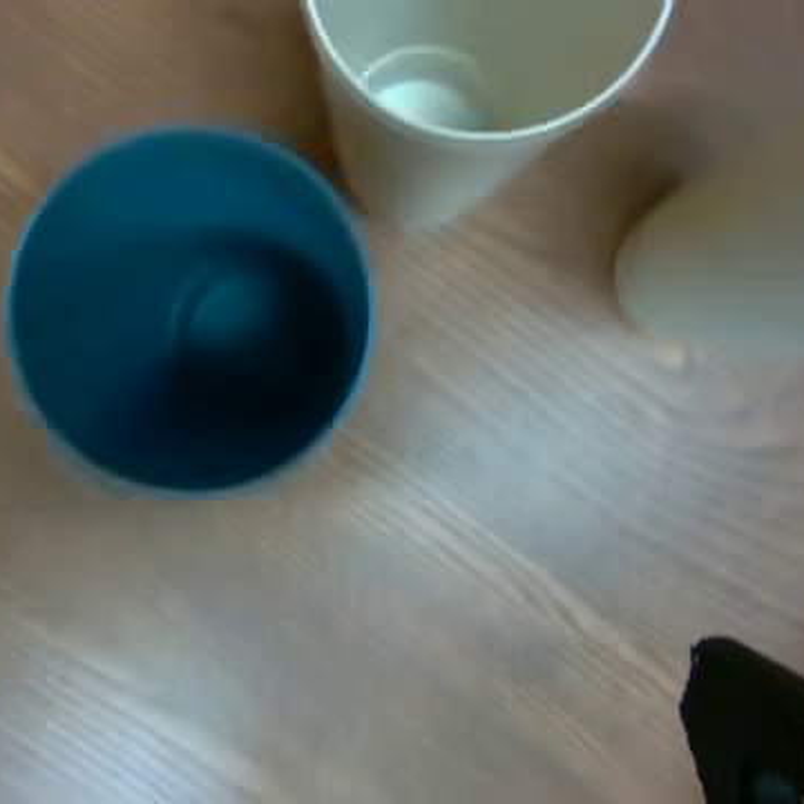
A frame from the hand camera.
Fingertips to the dark blue cup, what's the distance?
=> about 24.9cm
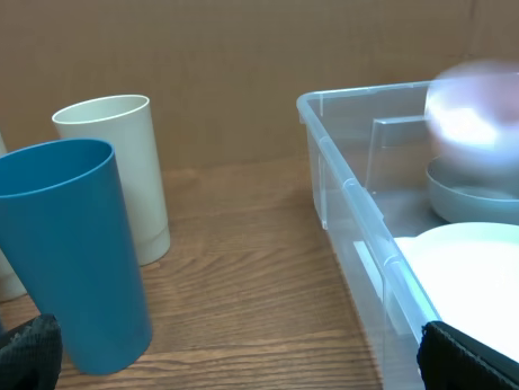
Fingertips to the container @ 368,135, what's the distance?
=> about 39.8cm
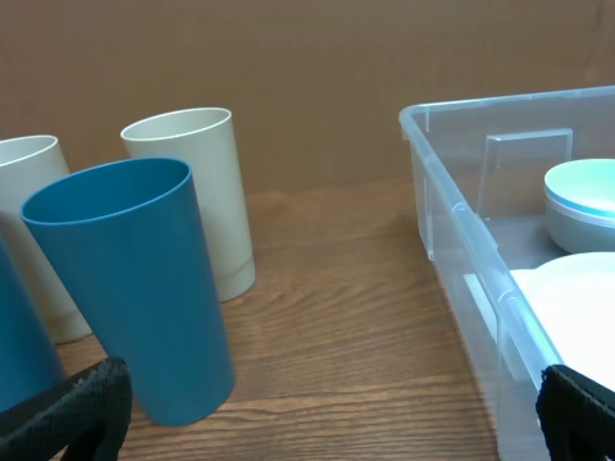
Fingertips to the blue cup @ 110,218, what's the distance?
=> about 15.6cm
